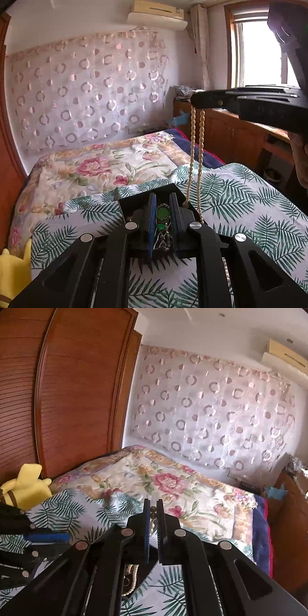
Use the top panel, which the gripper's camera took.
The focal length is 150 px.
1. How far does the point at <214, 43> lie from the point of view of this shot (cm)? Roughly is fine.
Roughly 155 centimeters from the viewpoint.
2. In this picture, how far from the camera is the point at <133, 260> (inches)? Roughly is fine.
Roughly 8 inches.
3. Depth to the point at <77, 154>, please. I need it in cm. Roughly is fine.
Roughly 117 centimeters from the viewpoint.
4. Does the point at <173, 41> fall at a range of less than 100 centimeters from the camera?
No.
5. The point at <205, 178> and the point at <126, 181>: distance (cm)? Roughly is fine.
roughly 55 centimeters
